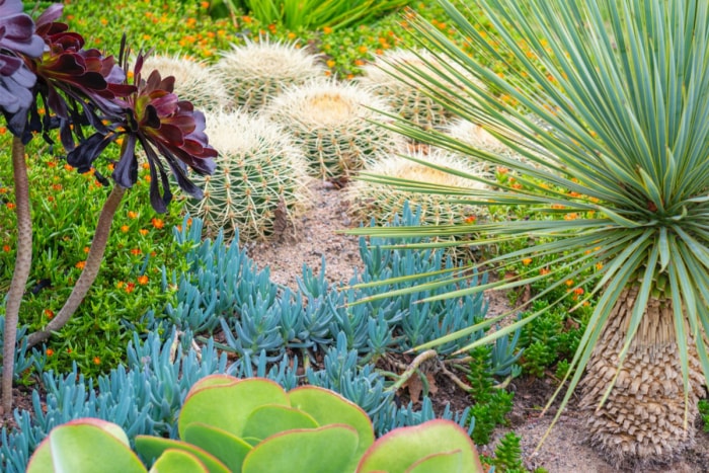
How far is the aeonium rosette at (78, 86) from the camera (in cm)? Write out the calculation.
Edge pixels: (61, 7), (61, 142)
Physical span ≈ 30.2 cm
Apparent span = 142 - 7 = 135 px
Focal length ≈ 780 px
Depth = focal length × physical span / apparent span = 780 × 30.2 / 135 = 174.5 cm
